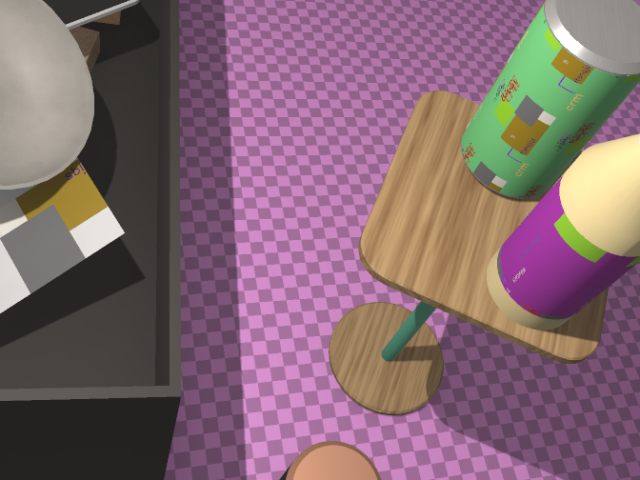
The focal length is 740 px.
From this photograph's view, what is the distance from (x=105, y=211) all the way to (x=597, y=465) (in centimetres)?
47.8

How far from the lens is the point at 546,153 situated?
42.6 cm

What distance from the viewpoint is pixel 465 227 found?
449mm

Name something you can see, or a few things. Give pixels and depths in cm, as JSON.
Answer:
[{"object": "bottle", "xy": [600, 219], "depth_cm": 33.9}, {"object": "can", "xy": [557, 91], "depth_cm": 38.9}]

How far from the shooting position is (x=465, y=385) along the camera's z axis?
67.3 cm

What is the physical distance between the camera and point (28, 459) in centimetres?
45.9

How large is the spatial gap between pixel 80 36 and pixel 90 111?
0.605ft

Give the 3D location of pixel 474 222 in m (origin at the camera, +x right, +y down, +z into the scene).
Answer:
(0.095, -0.011, 0.453)

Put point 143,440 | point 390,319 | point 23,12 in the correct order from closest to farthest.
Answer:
point 143,440, point 23,12, point 390,319

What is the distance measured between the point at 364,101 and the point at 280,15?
0.147 metres

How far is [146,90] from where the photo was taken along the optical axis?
29.82 inches

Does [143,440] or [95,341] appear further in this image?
[95,341]

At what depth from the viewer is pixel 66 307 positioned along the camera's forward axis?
623mm

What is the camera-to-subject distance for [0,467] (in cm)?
46.8

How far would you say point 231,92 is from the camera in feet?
2.576

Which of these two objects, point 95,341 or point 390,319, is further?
point 390,319

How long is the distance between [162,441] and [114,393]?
0.088 meters

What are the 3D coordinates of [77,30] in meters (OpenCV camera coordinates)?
(-0.240, -0.207, 0.739)
